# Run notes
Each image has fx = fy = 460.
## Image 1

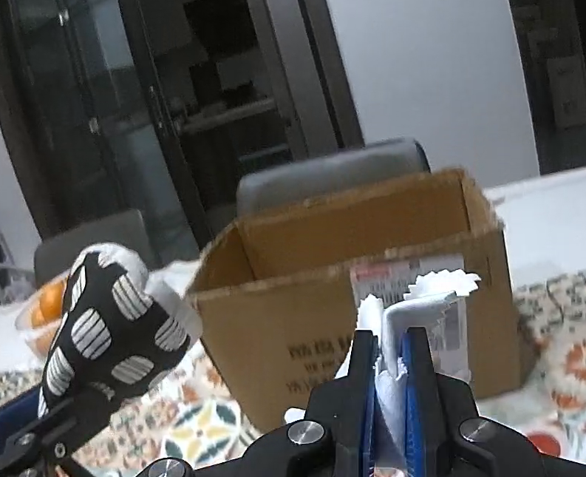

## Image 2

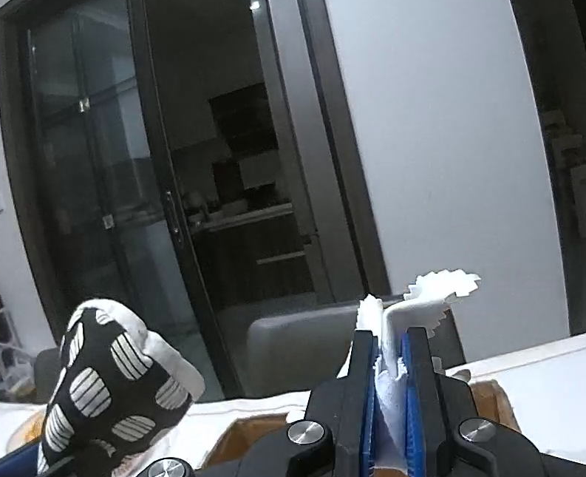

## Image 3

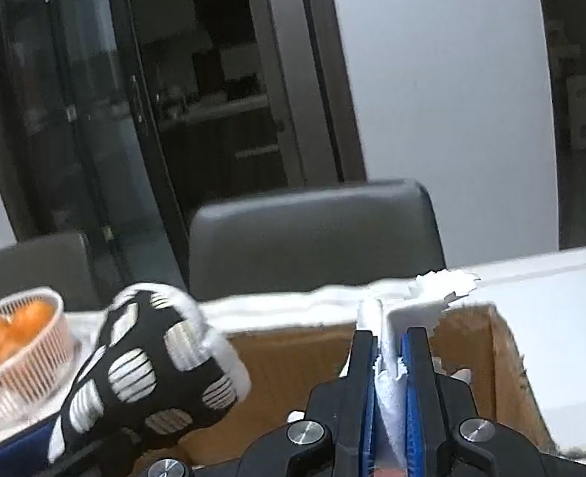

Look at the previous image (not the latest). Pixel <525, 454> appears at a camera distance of 6.6 cm.
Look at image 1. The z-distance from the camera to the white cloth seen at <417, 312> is 13.0 cm.
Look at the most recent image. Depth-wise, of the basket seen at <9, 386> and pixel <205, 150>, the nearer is the basket seen at <9, 386>.
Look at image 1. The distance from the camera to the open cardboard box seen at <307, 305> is 30.5 cm.
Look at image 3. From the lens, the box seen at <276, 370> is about 25.0 cm away.
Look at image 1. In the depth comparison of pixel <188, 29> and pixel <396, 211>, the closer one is pixel <396, 211>.
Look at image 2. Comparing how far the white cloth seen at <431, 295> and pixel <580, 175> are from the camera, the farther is pixel <580, 175>.
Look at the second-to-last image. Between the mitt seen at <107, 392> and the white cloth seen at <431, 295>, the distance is 12.1 cm.
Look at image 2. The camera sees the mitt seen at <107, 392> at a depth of 15.3 cm.
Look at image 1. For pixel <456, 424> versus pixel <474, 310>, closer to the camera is pixel <456, 424>.
